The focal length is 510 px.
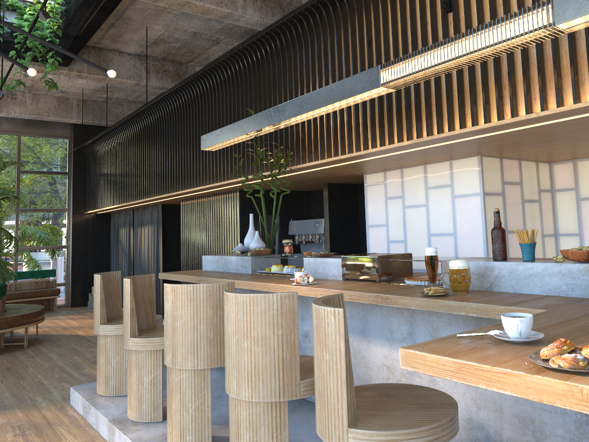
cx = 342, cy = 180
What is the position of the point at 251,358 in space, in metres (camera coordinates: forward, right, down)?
(2.33, -0.42, 0.82)

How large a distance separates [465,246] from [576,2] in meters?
2.79

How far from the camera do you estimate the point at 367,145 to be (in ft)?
14.2

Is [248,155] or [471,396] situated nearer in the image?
[471,396]

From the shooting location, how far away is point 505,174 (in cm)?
488

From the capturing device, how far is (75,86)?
10.0 m

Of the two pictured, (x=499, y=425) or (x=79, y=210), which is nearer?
(x=499, y=425)

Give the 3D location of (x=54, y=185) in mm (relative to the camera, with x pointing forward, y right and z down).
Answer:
(11261, -6370, 108)

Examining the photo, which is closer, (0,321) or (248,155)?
(248,155)

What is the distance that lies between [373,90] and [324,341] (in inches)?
77.5

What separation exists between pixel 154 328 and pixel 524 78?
125 inches

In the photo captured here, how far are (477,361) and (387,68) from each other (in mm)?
2349

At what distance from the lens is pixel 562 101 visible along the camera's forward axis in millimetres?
3035

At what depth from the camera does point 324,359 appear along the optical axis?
6.06 ft

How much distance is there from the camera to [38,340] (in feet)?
24.2

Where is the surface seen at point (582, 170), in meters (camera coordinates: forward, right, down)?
(5.17, 2.42, -0.10)

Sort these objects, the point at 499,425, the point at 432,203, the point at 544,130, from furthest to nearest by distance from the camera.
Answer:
the point at 432,203 > the point at 544,130 > the point at 499,425

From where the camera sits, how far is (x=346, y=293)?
290cm

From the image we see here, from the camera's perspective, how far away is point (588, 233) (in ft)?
16.8

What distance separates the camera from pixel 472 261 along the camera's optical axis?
8.95ft

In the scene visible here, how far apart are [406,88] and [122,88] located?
8116 millimetres

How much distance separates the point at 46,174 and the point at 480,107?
1069cm

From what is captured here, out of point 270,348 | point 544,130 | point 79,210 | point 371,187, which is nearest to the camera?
point 270,348
